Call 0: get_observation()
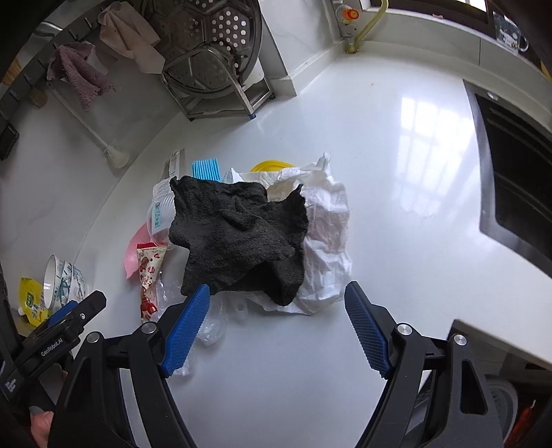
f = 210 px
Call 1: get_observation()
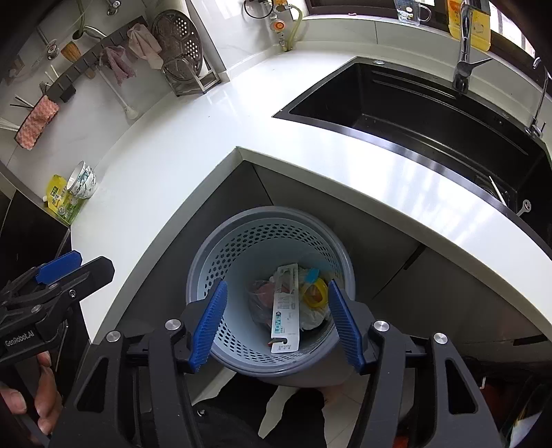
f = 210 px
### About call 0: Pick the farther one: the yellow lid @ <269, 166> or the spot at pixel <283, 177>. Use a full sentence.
Between the yellow lid @ <269, 166> and the spot at pixel <283, 177>, the object deeper in the scene is the yellow lid @ <269, 166>.

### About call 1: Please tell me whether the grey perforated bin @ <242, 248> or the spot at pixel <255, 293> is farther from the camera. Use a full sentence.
Of the grey perforated bin @ <242, 248> and the spot at pixel <255, 293>, the camera is farther from the spot at pixel <255, 293>.

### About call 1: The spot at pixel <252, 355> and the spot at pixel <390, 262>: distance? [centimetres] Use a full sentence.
Going straight from the spot at pixel <252, 355> to the spot at pixel <390, 262> covers 31.2 cm.

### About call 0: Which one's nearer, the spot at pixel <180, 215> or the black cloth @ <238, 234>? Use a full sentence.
Checking the spot at pixel <180, 215> against the black cloth @ <238, 234>, the one with less depth is the black cloth @ <238, 234>.

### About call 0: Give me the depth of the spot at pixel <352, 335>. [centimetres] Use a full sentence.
Relative to the camera, the spot at pixel <352, 335> sits at a depth of 15.3 cm.

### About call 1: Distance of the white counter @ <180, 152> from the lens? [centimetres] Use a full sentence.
The range from the camera to the white counter @ <180, 152> is 40.9 cm.

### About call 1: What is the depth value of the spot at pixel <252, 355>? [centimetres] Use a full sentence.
The z-distance from the camera to the spot at pixel <252, 355> is 31.3 cm.

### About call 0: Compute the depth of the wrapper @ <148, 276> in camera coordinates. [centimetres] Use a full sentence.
The range from the camera to the wrapper @ <148, 276> is 21.1 cm.

